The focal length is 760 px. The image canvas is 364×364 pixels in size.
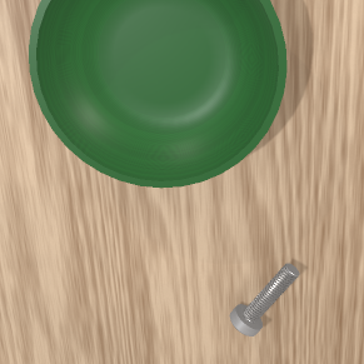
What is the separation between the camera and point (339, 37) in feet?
0.971

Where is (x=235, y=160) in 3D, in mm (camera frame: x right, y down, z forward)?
(21, -8, 297)

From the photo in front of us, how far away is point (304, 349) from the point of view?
358 mm

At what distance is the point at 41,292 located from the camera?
361mm

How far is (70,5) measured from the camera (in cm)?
28.9

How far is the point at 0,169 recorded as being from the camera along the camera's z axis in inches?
13.21

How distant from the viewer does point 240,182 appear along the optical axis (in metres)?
0.326

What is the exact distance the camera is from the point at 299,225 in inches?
13.03

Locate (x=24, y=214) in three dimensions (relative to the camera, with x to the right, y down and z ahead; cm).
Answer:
(-7.2, 1.5, 34.4)

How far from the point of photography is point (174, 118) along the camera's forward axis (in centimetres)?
31.2

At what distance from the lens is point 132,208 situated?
0.336 metres
